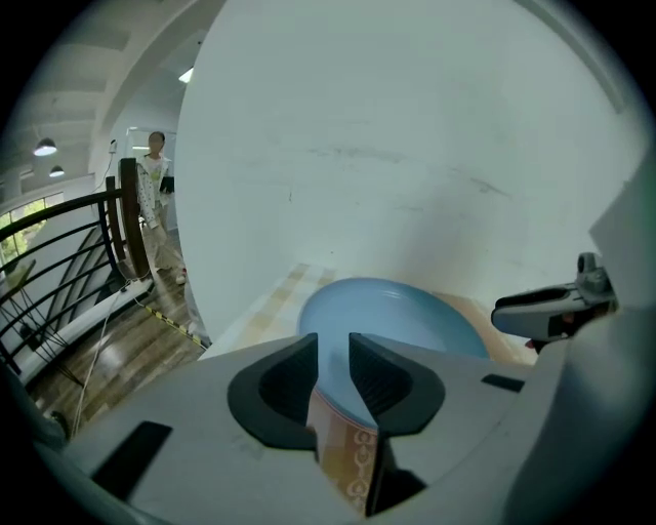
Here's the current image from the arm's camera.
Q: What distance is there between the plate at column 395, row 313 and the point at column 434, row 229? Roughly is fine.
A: Just about 212 mm.
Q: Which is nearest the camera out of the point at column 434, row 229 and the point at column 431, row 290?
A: The point at column 434, row 229 is the nearer one.
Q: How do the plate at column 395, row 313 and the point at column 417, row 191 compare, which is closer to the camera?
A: The closer one is the plate at column 395, row 313.
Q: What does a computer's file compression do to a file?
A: Reduces its storage size
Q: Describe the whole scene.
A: A gripper with dark fingers reaches toward a table set against a pale wall, and another gripper shows at the right. To the left, the room opens onto a wooden floor with a curved railing, hanging lamps and a person standing in the background.
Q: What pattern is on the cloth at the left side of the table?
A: Yellow and white checks
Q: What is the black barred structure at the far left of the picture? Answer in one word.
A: Railing
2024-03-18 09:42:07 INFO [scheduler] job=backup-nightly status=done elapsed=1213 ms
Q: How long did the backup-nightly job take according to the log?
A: 1213 ms
